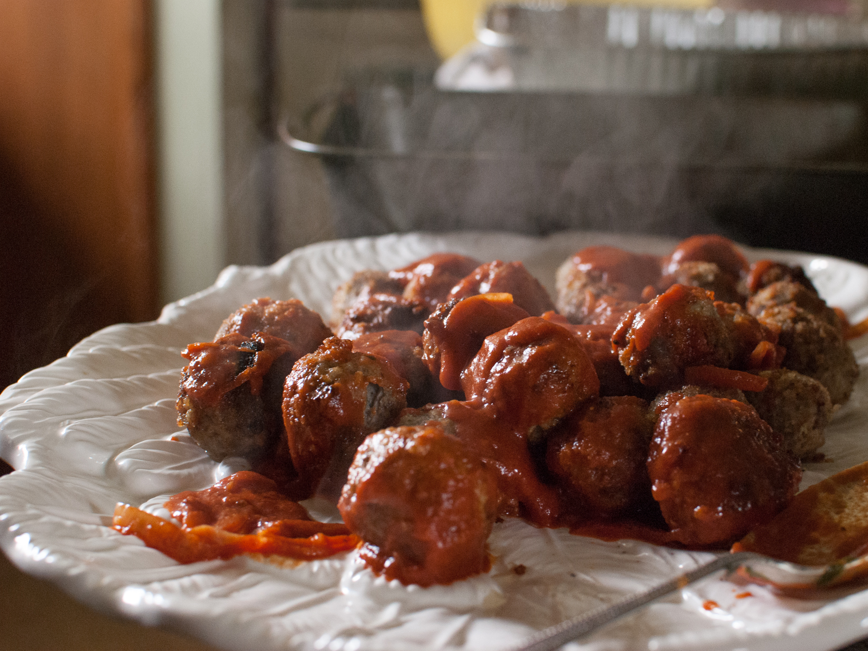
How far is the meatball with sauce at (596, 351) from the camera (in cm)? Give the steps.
Opposite edges: (540, 316), (646, 395)
True size ≈ 4.3 cm
Size in the image = √((646 - 540)² + (395 - 316)²) = 132 px
Focal length ≈ 1440 px
Distance from the camera = focal length · true size / size in the image = 1440 · 4.3 / 132 = 46.9 cm
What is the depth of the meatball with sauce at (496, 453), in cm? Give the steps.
Opposite edges: (428, 404), (555, 523)
True size ≈ 5.2 cm
Size in the image = √((555 - 428)² + (523 - 404)²) = 174 px
Distance from the camera = focal length · true size / size in the image = 1440 · 5.2 / 174 = 43.0 cm
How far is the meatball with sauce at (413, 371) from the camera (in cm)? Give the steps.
Opposite edges: (376, 332), (443, 402)
True size ≈ 3.2 cm
Size in the image = √((443 - 376)² + (402 - 332)²) = 97 px
Distance from the camera = focal length · true size / size in the image = 1440 · 3.2 / 97 = 47.5 cm
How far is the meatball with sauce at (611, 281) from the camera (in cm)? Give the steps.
Opposite edges: (556, 277), (660, 277)
True size ≈ 4.1 cm
Size in the image = 660 - 556 = 104 px
Distance from the camera = focal length · true size / size in the image = 1440 · 4.1 / 104 = 56.8 cm
